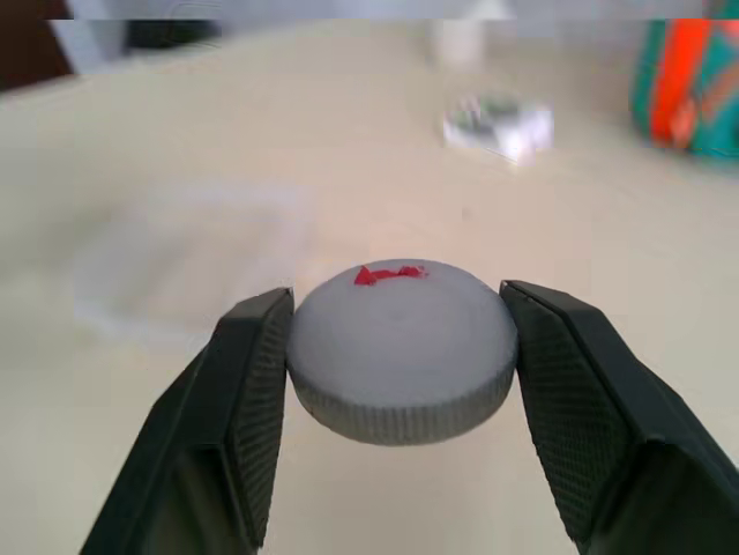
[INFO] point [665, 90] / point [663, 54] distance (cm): 2.8
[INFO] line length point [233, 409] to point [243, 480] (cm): 1.0
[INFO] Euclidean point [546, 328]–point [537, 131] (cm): 39.2
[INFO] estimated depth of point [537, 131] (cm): 41.9
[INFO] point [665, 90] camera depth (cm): 36.8
